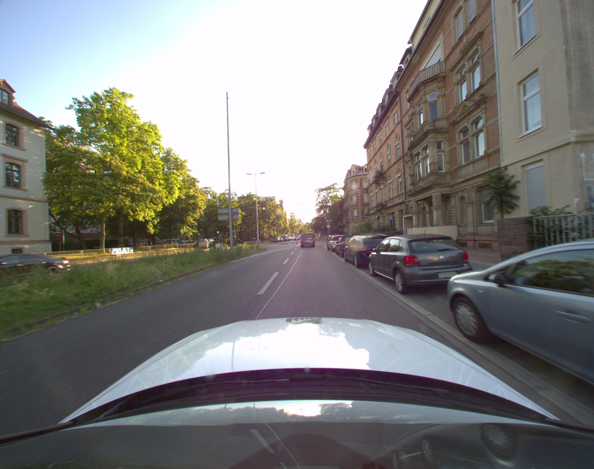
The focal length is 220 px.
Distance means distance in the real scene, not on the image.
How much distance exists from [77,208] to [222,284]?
84.9 ft

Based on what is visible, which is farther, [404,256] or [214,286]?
[214,286]

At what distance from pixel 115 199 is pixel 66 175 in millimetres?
4234

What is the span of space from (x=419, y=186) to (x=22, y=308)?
66.5 ft

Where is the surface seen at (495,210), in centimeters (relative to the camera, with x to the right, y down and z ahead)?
(1007, -114, 1150)

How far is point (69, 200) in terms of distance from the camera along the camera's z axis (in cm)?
2006

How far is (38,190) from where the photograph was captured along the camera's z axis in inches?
859

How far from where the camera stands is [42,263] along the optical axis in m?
6.50

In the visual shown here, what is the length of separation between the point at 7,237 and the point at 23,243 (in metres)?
1.09

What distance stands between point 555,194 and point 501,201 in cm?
234

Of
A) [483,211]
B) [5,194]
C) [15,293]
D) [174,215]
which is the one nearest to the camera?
[15,293]

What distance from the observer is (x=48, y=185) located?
1961cm

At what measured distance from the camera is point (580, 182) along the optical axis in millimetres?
8071

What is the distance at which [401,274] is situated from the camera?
5.35 meters

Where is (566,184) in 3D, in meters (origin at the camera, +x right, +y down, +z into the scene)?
(9.79, -1.79, 8.20)

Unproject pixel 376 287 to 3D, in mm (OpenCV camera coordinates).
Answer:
(2195, 1563, 6470)

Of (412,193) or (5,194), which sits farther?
(5,194)

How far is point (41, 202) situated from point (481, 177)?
37.0m

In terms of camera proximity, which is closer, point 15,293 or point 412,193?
point 15,293

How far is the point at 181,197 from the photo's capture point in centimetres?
3284

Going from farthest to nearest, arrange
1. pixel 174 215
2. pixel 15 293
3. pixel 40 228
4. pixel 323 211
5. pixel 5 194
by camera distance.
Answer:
1. pixel 323 211
2. pixel 174 215
3. pixel 40 228
4. pixel 5 194
5. pixel 15 293

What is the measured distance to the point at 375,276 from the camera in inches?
313

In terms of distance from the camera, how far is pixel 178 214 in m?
34.8
